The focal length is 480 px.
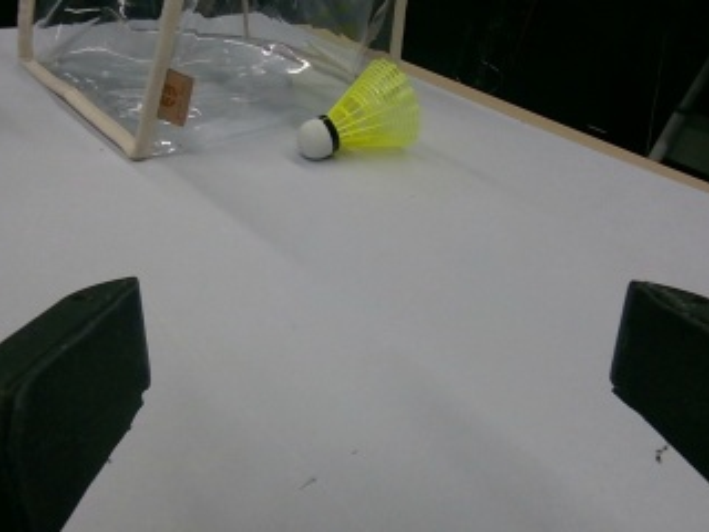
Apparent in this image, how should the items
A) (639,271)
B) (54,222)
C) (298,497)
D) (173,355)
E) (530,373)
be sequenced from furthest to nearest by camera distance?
(639,271), (54,222), (530,373), (173,355), (298,497)

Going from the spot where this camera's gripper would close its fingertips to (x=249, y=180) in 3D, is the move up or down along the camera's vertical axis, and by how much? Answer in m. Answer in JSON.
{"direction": "up", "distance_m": 0.062}

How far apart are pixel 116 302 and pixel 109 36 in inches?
17.63

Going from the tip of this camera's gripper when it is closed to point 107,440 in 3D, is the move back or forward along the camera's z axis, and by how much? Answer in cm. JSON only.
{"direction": "back", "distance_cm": 4.3}

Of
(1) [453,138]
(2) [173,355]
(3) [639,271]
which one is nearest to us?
(2) [173,355]

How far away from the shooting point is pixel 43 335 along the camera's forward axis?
6.1 centimetres

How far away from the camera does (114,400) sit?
0.231ft

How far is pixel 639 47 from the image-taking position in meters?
1.555

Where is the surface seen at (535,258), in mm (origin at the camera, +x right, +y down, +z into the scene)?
(104, -4, 280)

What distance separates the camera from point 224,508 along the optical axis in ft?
0.485

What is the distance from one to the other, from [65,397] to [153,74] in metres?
0.272

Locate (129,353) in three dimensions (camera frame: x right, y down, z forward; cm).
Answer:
(-3.5, 1.4, 7.3)

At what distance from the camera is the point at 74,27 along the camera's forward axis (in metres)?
0.408

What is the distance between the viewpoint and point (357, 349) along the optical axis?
0.207 metres

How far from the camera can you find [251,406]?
0.582 feet

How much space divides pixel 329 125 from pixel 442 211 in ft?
0.312

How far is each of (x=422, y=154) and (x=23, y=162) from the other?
0.264 metres

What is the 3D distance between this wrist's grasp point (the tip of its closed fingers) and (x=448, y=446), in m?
0.092

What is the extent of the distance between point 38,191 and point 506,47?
1937 mm

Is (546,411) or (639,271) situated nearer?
(546,411)

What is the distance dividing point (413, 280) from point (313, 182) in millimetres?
104

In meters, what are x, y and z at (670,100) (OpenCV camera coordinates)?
(1.010, -0.529, 1.566)

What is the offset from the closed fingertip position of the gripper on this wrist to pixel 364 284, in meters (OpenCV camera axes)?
(0.000, 0.001, 0.127)

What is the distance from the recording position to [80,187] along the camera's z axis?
269 millimetres

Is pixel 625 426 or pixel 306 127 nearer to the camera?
pixel 625 426

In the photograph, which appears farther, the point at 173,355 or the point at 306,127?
the point at 306,127

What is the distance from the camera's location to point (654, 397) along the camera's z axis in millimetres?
86
